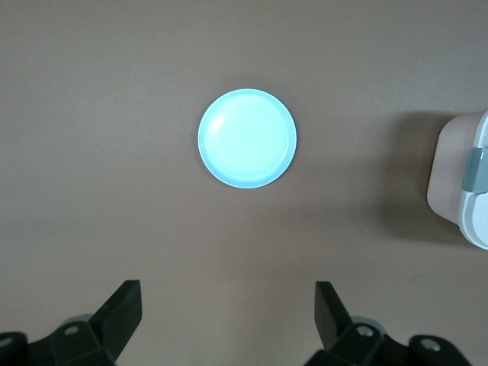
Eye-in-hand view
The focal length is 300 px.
Q1. if the hand moves 0.2 m straight ahead, does it still fall short of the light blue plate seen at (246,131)
Write 1 for yes and 0 for no.
A1. 1

Q2. how far left right up down to get on the light blue plate
I need it in m.
A2. Right: 0.010 m / up: 0.131 m

